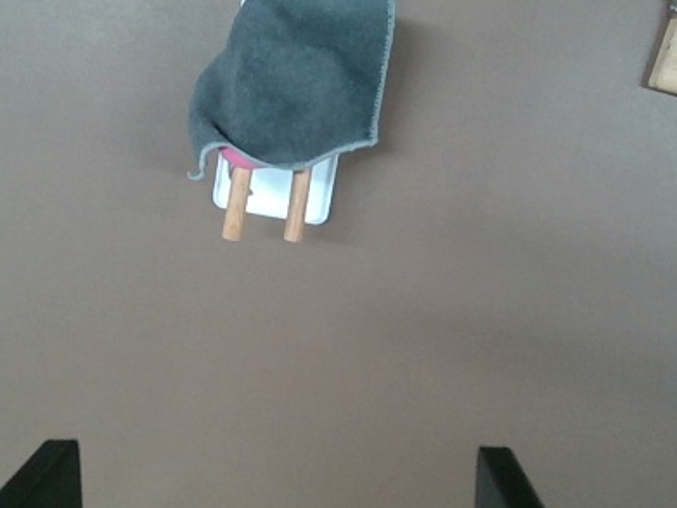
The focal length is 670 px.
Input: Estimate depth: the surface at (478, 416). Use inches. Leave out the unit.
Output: 26.1
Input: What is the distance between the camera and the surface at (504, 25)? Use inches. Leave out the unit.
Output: 23.0
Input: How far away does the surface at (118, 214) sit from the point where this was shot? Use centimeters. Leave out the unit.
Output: 61.6
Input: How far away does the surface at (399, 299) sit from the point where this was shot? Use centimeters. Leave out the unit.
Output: 63.6
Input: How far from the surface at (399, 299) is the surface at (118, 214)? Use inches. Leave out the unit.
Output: 10.8
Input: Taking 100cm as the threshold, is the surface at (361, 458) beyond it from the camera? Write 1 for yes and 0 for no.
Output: 0
